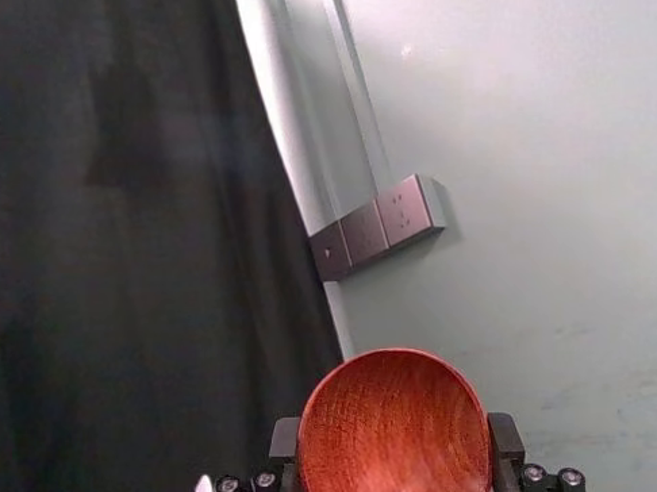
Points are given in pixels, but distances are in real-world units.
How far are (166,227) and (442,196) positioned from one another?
0.452m

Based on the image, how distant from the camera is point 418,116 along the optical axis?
32.12 inches

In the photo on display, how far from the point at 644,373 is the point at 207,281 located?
0.644m

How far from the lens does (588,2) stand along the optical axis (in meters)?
0.625

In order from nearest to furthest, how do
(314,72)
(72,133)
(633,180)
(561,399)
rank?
1. (633,180)
2. (561,399)
3. (72,133)
4. (314,72)

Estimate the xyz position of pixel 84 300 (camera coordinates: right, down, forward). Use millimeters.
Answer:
(-359, 81, 803)

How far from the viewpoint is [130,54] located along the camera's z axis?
972 millimetres

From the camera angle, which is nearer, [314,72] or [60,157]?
[60,157]

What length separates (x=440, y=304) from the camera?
795 millimetres

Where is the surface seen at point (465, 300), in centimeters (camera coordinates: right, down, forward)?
(19.9, 7.9, 76.1)

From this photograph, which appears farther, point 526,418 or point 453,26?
point 453,26

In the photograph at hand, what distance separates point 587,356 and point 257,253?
0.548 meters

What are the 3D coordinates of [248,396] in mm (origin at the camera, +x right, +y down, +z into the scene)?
(-127, 240, 859)

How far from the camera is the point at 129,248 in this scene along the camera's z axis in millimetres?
857

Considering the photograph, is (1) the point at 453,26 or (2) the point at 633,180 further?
(1) the point at 453,26

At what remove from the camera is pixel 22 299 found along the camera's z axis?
76.5cm

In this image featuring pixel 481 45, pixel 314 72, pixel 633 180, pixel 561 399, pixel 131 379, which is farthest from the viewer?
pixel 314 72

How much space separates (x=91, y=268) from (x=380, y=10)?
2.015 feet

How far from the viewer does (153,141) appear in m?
0.937

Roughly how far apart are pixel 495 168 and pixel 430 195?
0.103 metres

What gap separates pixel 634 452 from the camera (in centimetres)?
60.2

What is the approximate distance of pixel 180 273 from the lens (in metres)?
0.880

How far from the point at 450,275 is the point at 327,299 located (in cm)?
24.9
